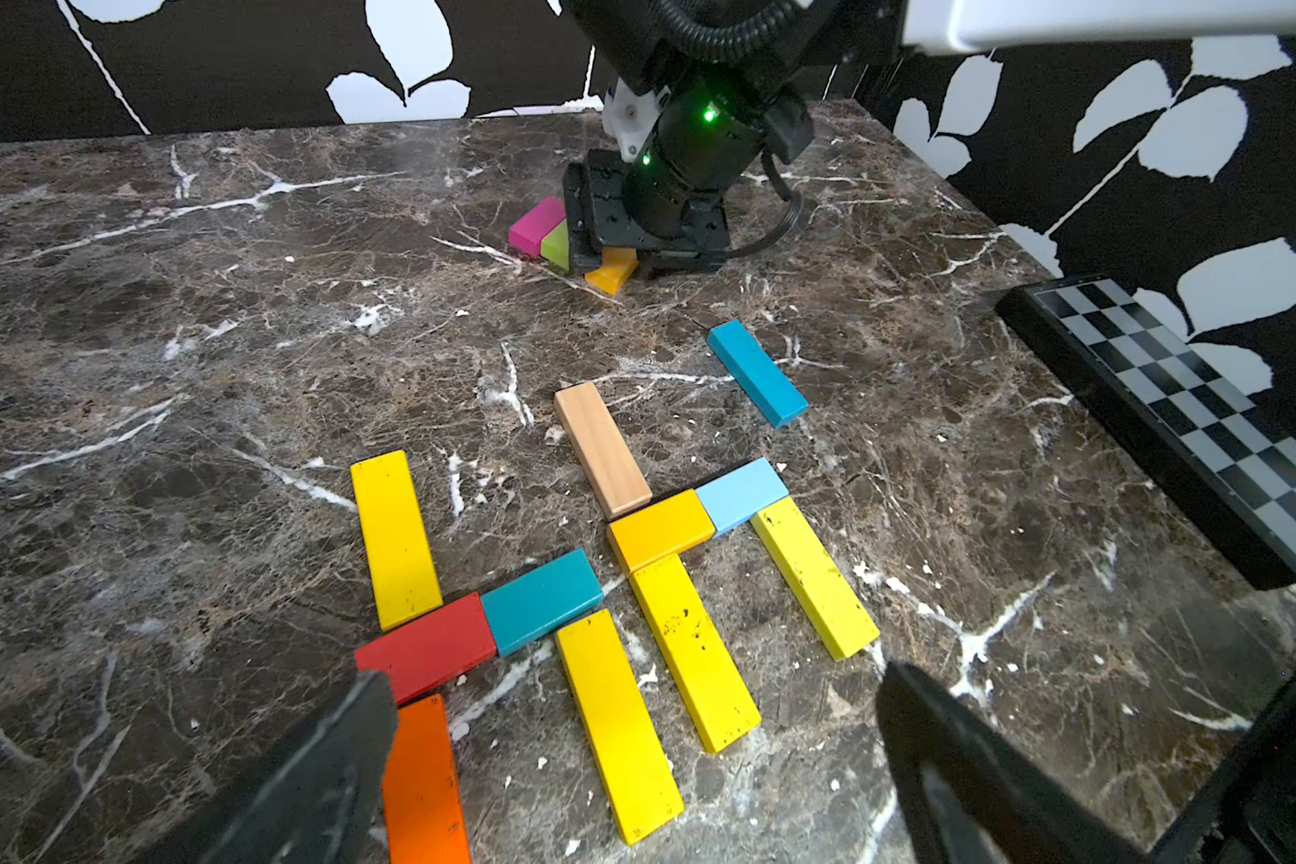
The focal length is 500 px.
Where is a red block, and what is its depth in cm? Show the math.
Position in the image: (427, 646)
Edge pixels: (413, 622), (444, 682)
Span in the image = sqrt((444 - 413)**2 + (682 - 622)**2) = 68 px
Physical span ~ 3.1 cm
Depth = focal length * physical span / span in the image = 500 * 3.1 / 68 = 22.8 cm
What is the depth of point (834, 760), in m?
0.263
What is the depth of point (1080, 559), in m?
0.364
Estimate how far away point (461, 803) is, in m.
0.226
